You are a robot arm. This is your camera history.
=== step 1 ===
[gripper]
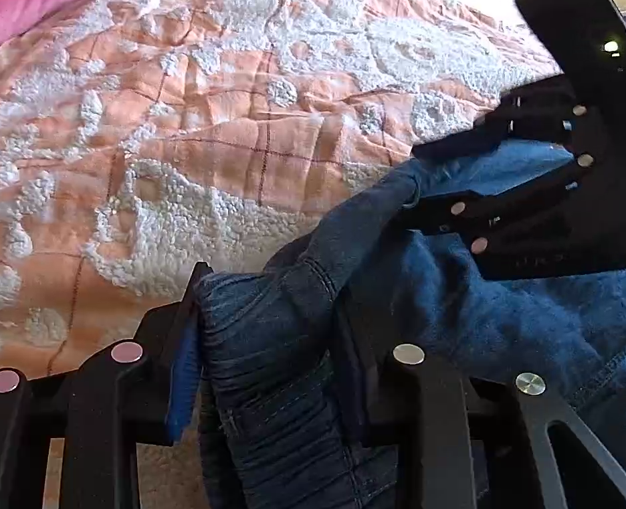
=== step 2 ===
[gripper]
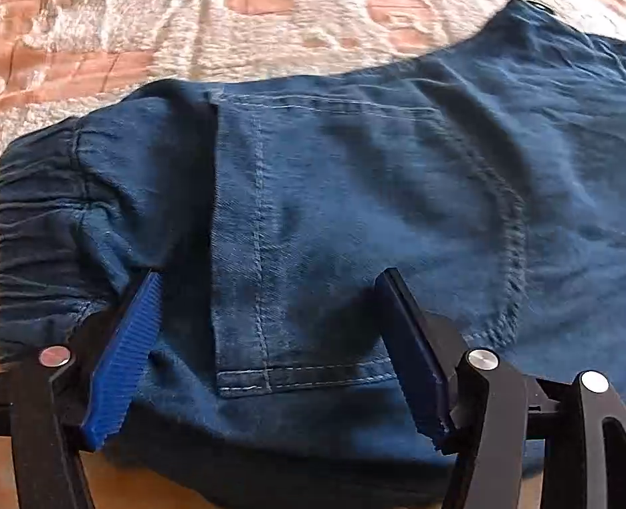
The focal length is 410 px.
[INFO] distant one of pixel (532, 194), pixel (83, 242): pixel (532, 194)
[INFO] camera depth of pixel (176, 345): 12cm
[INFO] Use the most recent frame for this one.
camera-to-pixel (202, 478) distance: 11cm
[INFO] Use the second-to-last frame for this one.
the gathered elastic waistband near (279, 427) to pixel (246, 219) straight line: 10cm
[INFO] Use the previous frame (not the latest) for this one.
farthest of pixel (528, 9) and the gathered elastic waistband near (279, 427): the gathered elastic waistband near (279, 427)
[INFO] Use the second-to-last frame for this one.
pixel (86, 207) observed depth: 18cm
